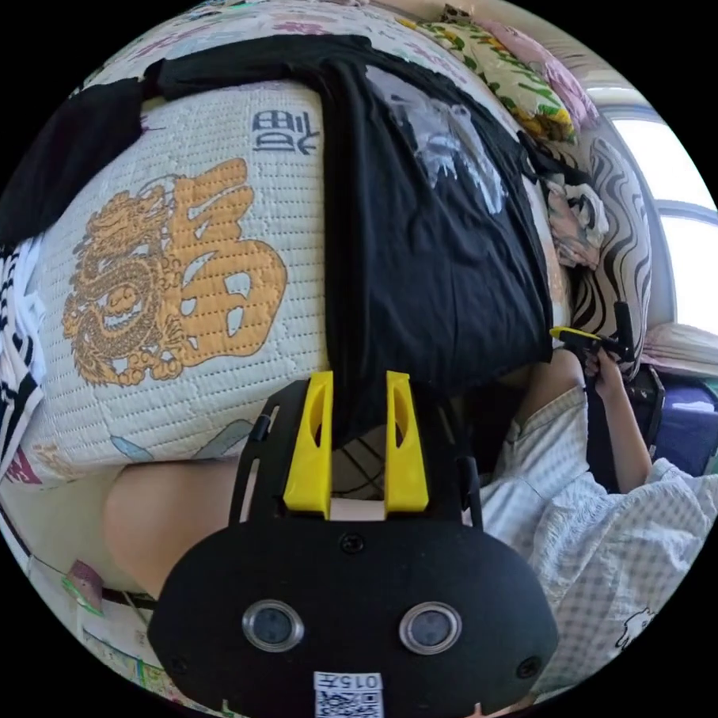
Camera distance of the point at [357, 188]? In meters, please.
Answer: Close to 0.172 m.
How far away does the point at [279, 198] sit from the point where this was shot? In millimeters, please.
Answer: It's about 154 mm away.
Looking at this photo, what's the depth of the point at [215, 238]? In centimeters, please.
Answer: 13.7 cm.
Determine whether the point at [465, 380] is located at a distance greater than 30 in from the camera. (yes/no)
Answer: No.
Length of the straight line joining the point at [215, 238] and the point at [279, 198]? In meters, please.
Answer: Somewhere around 0.063 m.
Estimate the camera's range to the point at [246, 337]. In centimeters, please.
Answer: It's roughly 15.2 cm from the lens.
